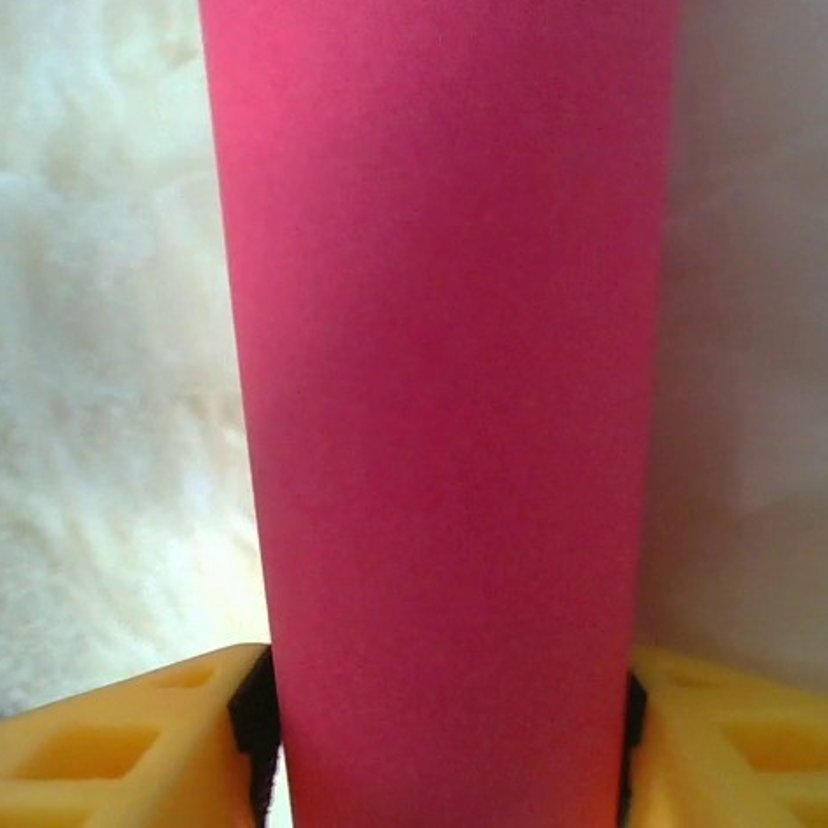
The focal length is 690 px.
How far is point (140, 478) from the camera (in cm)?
20.2
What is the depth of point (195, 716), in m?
0.07
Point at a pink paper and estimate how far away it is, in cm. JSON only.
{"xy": [442, 154], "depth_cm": 5.8}
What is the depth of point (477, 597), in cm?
6.9
